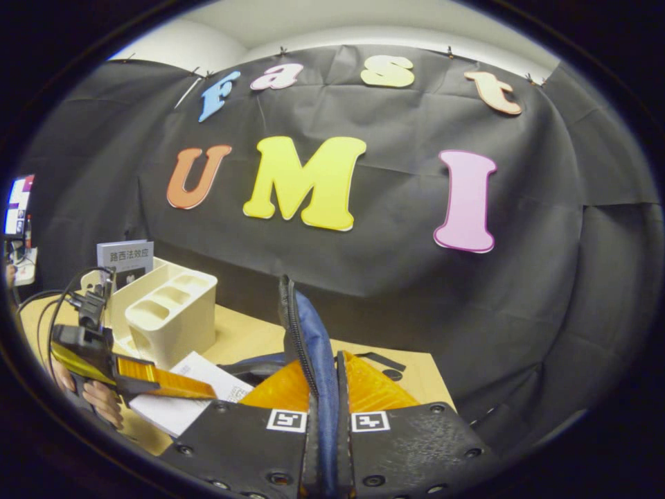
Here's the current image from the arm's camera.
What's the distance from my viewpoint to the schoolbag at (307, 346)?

11.2 centimetres

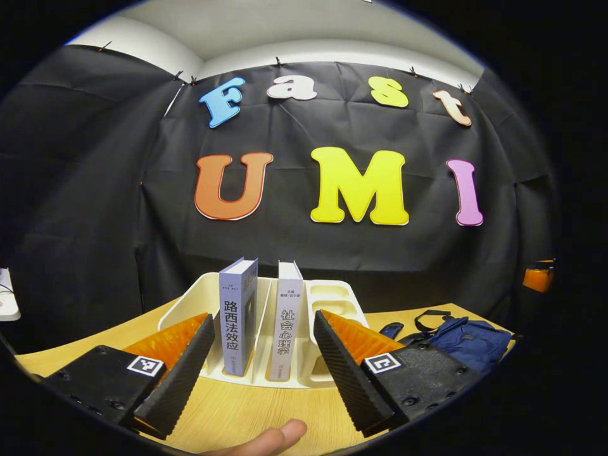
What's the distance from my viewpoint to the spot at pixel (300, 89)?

71.3 centimetres

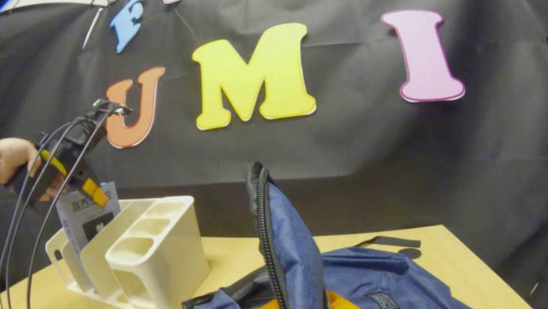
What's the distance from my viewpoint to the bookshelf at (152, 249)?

31.8 centimetres

